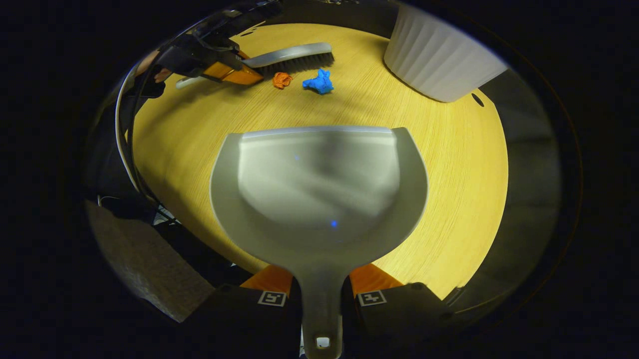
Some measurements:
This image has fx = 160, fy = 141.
> From the camera, how far is the pan seen at (319, 194)?
Approx. 16.9 cm.
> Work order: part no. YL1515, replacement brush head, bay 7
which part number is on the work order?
The part number on the work order is YL1515.
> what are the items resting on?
A light wood-grain tabletop.
> is the tabletop seen at (450, 174) closer than 39 cm to the camera
Yes.
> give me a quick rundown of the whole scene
A gripper is holding a grey dustpan over a rounded table. Beyond it are a brush with dark bristles held by another gripper, and two small crumpled wads, one orange and one blue. A pale ribbed bin stands on the right side.
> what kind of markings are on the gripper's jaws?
Each jaw has a square black-and-white marker on it.
